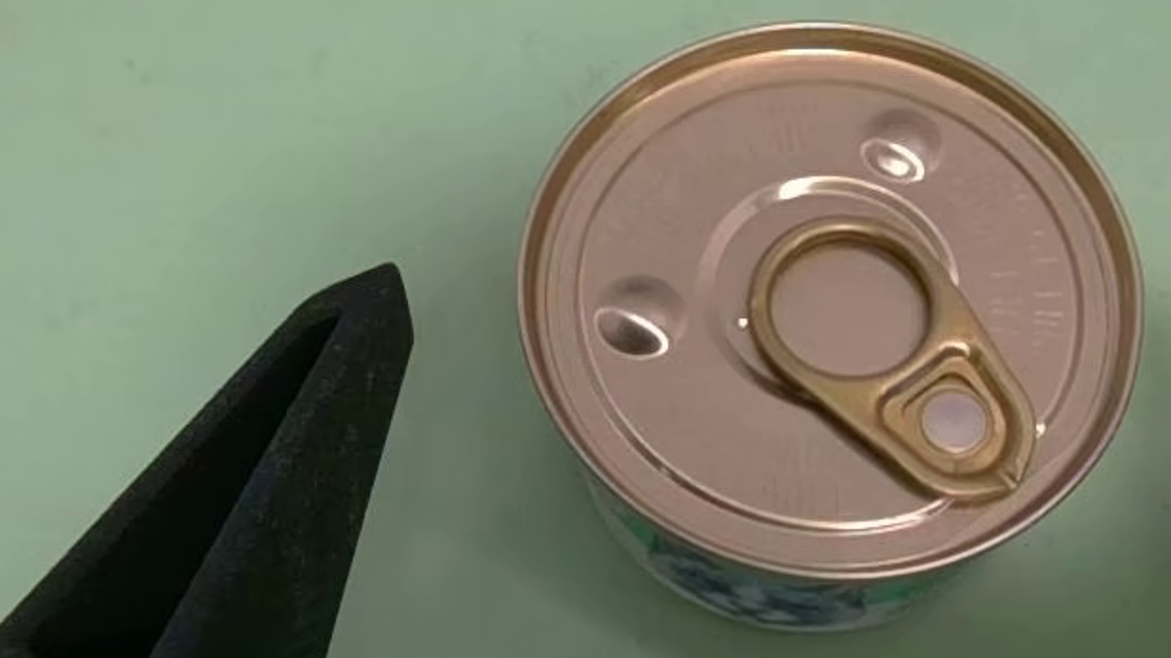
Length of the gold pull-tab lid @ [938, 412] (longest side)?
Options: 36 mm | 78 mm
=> 36 mm
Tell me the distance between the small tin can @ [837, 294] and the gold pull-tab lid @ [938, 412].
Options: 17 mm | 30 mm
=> 17 mm
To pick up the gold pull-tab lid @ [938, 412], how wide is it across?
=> 20 mm
